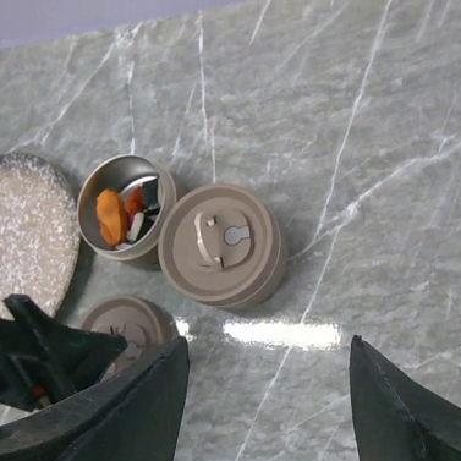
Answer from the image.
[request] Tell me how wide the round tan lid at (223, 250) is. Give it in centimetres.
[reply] Around 12.5 cm, I'd say.
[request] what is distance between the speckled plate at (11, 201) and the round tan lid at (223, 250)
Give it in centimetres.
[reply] I'd say 34.7 cm.
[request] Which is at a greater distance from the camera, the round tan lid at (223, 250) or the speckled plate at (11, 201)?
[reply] The more distant is the speckled plate.
